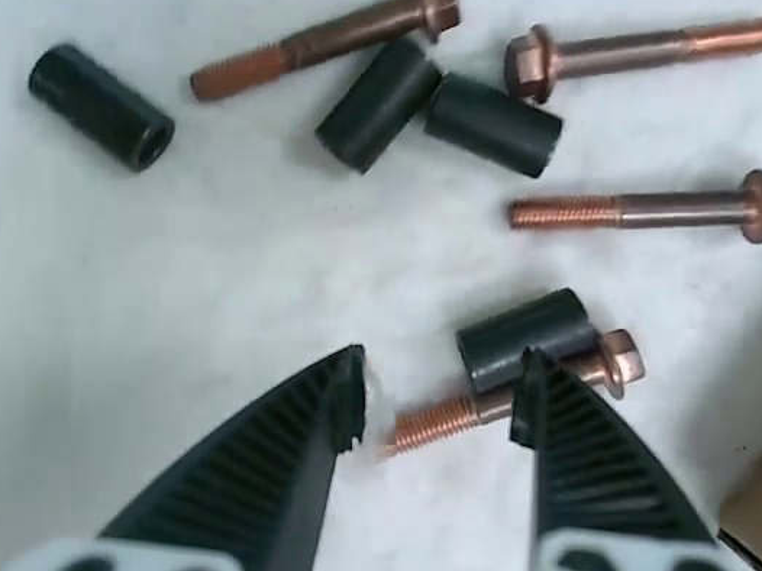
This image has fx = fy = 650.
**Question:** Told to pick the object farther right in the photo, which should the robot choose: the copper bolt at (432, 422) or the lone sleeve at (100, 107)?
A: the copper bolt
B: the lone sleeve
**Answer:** A

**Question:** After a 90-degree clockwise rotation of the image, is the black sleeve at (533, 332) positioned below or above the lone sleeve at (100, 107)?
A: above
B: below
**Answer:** B

